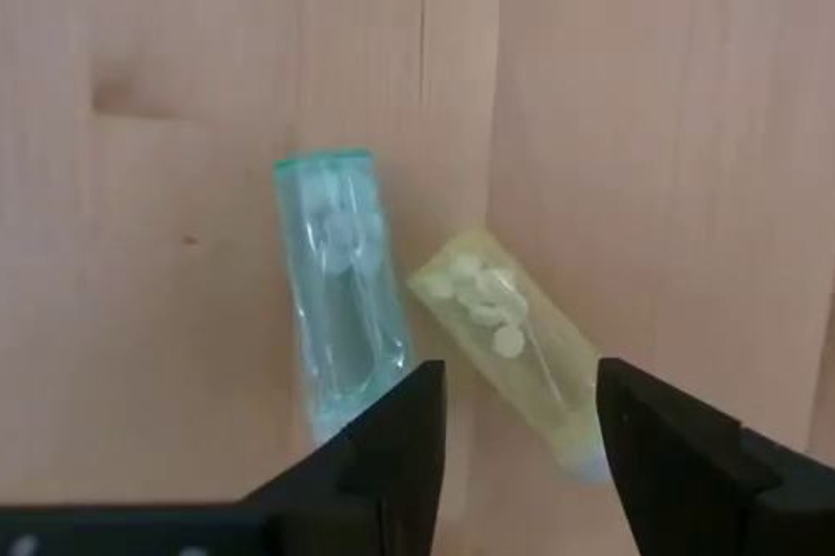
Input: Sweeping the gripper from the image's right edge toward its left edge, which object does it meet first, the small bottle at pixel (523, 342) or the pale teal translucent medicine bottle at pixel (341, 273)?
Output: the small bottle
Input: In standard pixel coordinates, does the pale teal translucent medicine bottle at pixel (341, 273) have a smaller x-coordinate than the small bottle at pixel (523, 342)?
Output: yes
